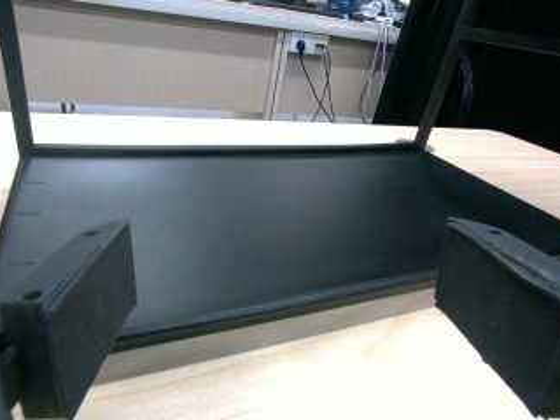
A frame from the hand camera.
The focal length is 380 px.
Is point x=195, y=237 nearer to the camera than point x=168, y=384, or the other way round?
point x=168, y=384
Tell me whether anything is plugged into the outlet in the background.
Yes, a black plug is
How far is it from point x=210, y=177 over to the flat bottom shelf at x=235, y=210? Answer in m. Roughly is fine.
0.03 m
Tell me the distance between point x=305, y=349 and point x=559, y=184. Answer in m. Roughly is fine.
0.26 m
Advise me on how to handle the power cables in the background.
Avoid snagging or pulling them
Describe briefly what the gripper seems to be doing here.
Approaching an empty black shelf
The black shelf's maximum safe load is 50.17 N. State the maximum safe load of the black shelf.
The black shelf's maximum safe load is 50.17 N.
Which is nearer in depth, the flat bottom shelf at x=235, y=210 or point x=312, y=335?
point x=312, y=335
